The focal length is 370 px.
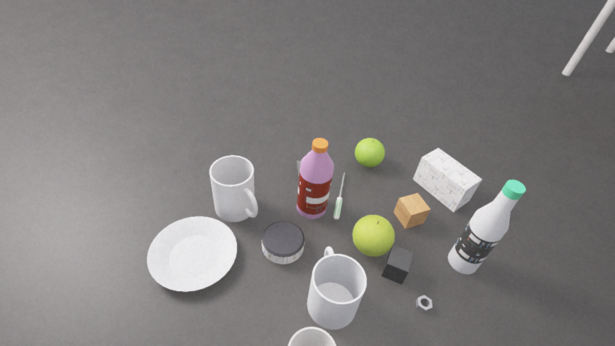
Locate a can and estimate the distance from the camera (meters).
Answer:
(283,242), 0.723 meters

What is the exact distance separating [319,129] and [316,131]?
14 mm

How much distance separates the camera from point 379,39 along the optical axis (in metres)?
1.468

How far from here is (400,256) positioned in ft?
2.318

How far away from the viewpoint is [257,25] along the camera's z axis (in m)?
1.470

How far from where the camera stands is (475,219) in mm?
669

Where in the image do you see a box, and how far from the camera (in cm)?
(446,179), 83.9 cm

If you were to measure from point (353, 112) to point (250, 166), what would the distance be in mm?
461

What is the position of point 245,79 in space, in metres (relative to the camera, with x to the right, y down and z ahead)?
(-0.199, -0.301, 1.186)

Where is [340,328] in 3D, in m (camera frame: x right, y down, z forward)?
(0.058, 0.273, 0.649)

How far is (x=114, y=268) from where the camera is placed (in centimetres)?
69.5

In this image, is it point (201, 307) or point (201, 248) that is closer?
point (201, 307)

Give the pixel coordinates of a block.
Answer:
(397,264)

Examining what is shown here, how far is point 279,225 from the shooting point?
751 mm

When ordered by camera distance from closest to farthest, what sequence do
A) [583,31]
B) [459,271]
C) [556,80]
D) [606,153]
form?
1. [459,271]
2. [606,153]
3. [556,80]
4. [583,31]

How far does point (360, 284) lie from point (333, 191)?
0.923 ft

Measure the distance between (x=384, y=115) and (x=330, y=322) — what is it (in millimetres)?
670

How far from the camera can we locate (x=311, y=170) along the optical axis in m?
0.718

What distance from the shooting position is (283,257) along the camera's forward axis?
70.7 centimetres

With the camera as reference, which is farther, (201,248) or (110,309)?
(201,248)
